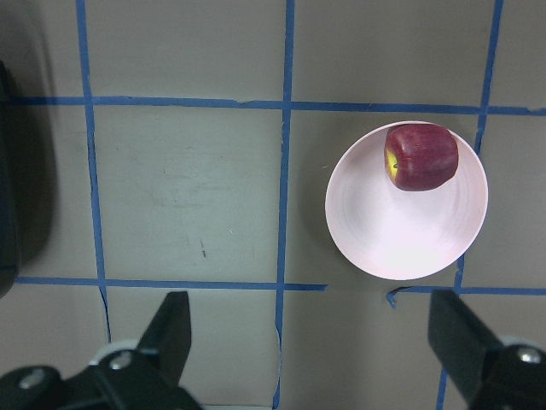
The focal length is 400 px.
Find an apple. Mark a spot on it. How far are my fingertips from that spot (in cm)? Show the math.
Where the fingertips would meet: at (308, 300), depth ~ 15.9 cm
Apple: at (421, 153), depth ~ 41.6 cm
Ahead = object depth - fingertip depth = 41.6 - 15.9 = 25.7 cm
Right of the fingertips ~ 13.6 cm
Down from the fingertips ~ -9.1 cm
Total distance = sqrt(ahead**2 + right**2 + down**2) = sqrt(25.7**2 + 13.6**2 + (-9.1)**2) = 30.5 cm
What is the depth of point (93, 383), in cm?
9.3
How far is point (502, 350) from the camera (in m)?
0.107
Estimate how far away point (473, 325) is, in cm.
11.7
